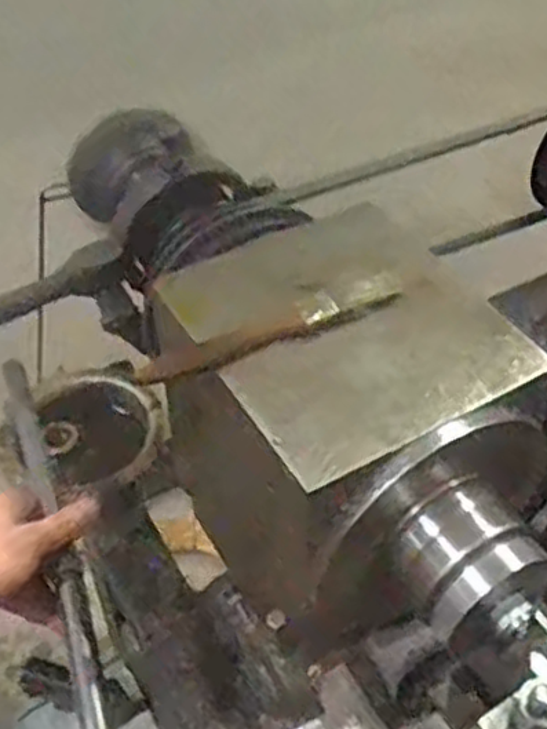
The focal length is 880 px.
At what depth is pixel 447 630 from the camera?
43.0cm

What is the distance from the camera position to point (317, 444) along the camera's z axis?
1.407 feet

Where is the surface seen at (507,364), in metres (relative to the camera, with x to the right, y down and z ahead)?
(0.121, 0.000, 0.452)

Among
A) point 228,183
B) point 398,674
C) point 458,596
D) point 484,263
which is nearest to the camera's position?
point 458,596

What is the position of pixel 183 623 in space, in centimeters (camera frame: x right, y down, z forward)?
(-7.1, 20.5, 71.5)

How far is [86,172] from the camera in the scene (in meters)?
0.716

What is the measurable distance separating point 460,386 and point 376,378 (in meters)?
0.043

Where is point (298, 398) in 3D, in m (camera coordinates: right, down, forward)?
(0.013, 0.017, 0.446)

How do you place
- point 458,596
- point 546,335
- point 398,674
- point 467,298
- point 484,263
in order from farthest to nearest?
point 484,263 → point 546,335 → point 398,674 → point 467,298 → point 458,596

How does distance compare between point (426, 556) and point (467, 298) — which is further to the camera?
point (467, 298)

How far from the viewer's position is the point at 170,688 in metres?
0.696

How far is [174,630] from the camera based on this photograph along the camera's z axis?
71.5 centimetres

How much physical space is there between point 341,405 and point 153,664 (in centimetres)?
36.5

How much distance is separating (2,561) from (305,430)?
20.2 cm

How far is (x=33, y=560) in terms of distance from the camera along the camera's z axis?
52.4 centimetres

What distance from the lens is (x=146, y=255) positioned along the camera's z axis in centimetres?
65.5

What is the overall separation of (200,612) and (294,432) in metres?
0.332

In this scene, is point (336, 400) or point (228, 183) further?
point (228, 183)

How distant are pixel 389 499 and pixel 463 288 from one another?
0.131 metres

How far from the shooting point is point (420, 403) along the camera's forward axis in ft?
1.464

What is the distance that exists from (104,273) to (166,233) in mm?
55

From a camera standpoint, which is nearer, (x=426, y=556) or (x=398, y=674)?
(x=426, y=556)

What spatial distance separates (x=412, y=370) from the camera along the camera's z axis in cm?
46.0
